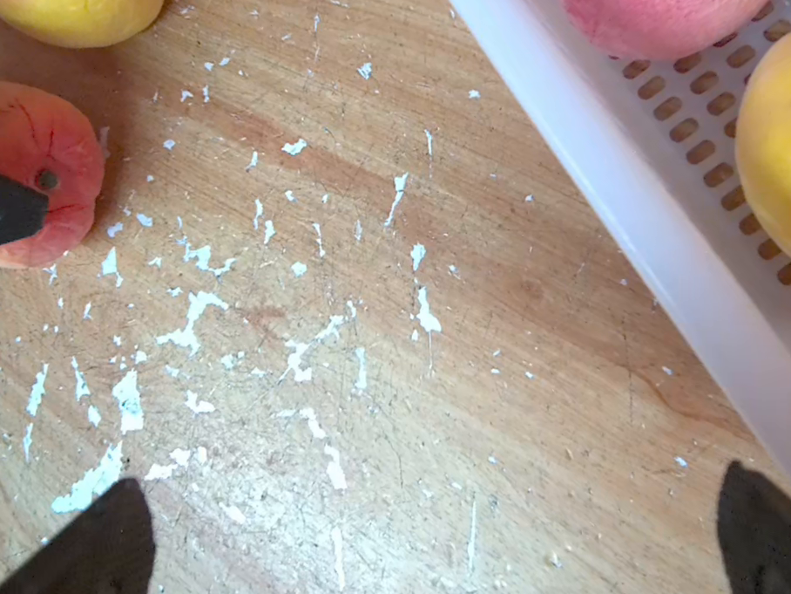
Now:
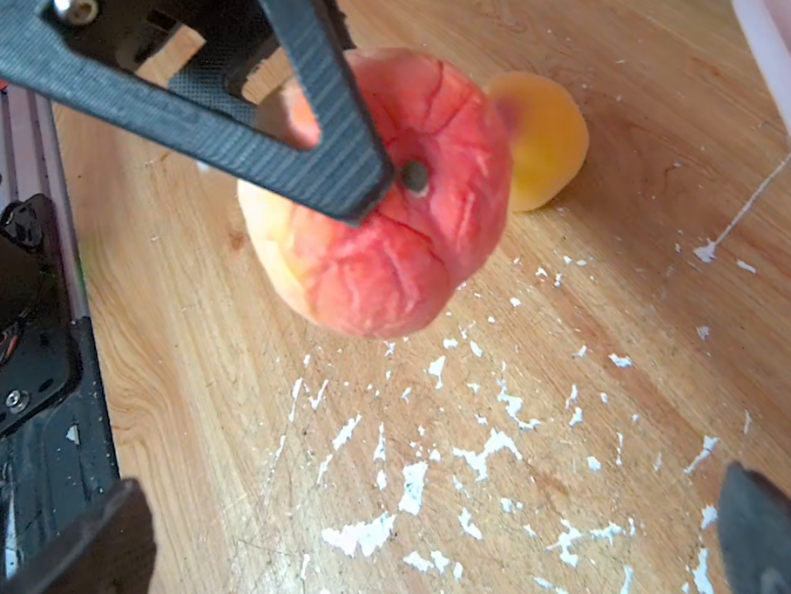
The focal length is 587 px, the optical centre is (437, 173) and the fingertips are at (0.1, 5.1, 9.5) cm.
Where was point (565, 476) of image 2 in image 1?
[276, 298]
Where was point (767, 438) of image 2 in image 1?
[451, 146]
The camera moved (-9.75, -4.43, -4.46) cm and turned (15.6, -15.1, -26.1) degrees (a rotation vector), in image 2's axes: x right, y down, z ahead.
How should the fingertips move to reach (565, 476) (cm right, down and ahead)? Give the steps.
Same point in image 1: (276, 298)
Lens distortion: small
Corrected for the turn = (276, 298) rotated by (-15.6, 15.1, 26.1) degrees = (348, 409)
Shift in x = 348 - 565 = -217 px
Pixels from centre = 348 - 437 = -89 px
Depth = (focal length * move right - pixels from centre * move ahead) / shift = (587 * (-9.75) - (-89) * (-4.46)) / (-217) = (-5723.25 - 396.94) / (-217) = -6120.19 / (-217) = 28.2 cm
Right of the camera: about 6.2 cm
Down from the camera: about 13.6 cm
From the fingertips = (right, down, depth) - fingertips = (6.2, 13.6, 28.2) - (0.1, 5.1, 9.5) = (6.1, 8.5, 18.7) cm
Would closing now pinch that exact spot? no
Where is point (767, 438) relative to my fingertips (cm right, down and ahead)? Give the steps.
Same point in image 1: (451, 146)
Lens distortion: small
Corrected for the turn = (451, 146) rotated by (-15.6, 15.1, 26.1) degrees = (582, 352)
Shift in x = 582 - 767 = -185 px
Pixels from centre = 582 - 437 = 145 px
Depth = (focal length * move right - pixels from centre * move ahead) / shift = (587 * (-9.75) - 145 * (-4.46)) / (-185) = (-5723.25 - (-646.7)) / (-185) = -5076.55 / (-185) = 27.4 cm
Right of the camera: about 15.5 cm
Down from the camera: about 11.6 cm
From the fingertips = (right, down, depth) - fingertips = (15.5, 11.6, 27.4) - (0.1, 5.1, 9.5) = (15.4, 6.5, 17.9) cm
Would closing now pinch that exact spot? no
